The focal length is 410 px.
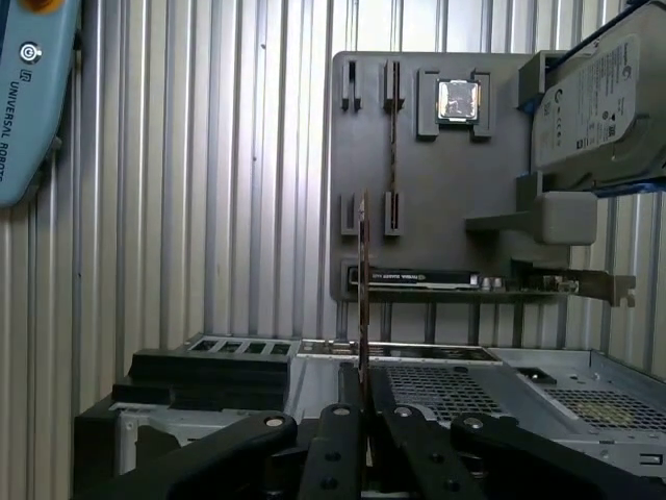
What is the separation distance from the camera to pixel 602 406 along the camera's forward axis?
0.883 ft

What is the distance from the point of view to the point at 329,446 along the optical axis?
9.7 cm

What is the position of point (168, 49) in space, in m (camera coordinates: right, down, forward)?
(-0.144, -0.177, 0.353)

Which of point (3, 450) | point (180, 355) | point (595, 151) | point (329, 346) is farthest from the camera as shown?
point (3, 450)

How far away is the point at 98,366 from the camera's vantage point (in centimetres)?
36.2

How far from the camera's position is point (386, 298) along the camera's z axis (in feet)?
1.17

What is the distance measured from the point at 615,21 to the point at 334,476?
12.11 inches

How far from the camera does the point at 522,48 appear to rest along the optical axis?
0.35 metres

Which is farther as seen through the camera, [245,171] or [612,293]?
[245,171]

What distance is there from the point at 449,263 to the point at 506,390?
12.5 cm

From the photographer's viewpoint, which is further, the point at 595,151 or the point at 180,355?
the point at 595,151

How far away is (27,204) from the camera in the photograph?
358 mm

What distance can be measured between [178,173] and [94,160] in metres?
0.07

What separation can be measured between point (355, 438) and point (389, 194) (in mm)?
250

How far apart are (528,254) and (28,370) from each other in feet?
1.48

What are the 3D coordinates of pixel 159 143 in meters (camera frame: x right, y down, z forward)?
(-0.151, -0.096, 0.355)

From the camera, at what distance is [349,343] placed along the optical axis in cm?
35.6

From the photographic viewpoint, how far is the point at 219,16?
352mm

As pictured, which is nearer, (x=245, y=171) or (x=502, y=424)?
(x=502, y=424)

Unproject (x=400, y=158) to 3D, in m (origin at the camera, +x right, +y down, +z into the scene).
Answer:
(0.057, -0.082, 0.352)

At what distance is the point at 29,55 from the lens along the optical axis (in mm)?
315

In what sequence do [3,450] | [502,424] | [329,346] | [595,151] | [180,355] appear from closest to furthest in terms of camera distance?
[502,424] < [180,355] < [595,151] < [329,346] < [3,450]

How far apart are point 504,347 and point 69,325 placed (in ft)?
1.27
